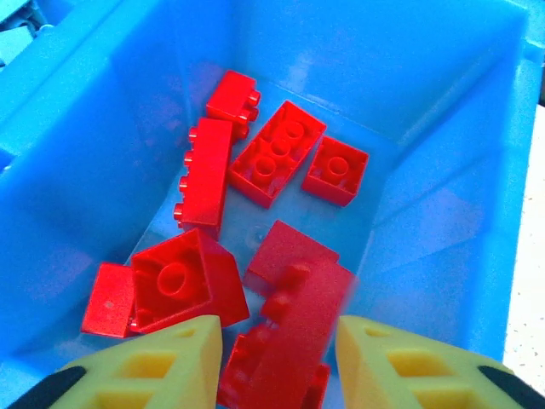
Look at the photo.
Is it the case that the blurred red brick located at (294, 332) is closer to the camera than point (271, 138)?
yep
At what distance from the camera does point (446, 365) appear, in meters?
about 0.064 meters
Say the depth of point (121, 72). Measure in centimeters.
about 11.4 centimeters
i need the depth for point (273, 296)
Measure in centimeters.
about 15.6 centimeters
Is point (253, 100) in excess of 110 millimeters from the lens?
yep
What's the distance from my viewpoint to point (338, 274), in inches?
about 6.0 inches
